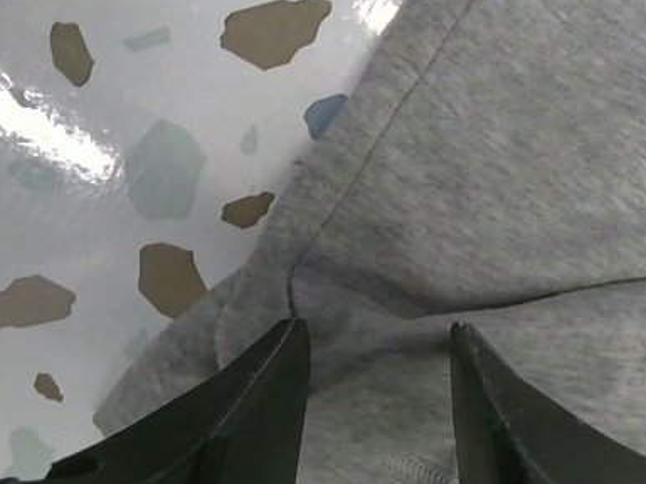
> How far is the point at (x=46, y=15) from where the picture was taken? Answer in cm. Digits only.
15.2
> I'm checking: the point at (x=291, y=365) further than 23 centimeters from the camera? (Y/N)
N
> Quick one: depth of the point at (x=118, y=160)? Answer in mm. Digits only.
161
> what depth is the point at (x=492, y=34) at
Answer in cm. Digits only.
16.1
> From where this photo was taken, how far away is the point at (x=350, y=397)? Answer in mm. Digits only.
169
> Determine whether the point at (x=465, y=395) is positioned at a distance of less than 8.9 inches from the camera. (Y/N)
Y
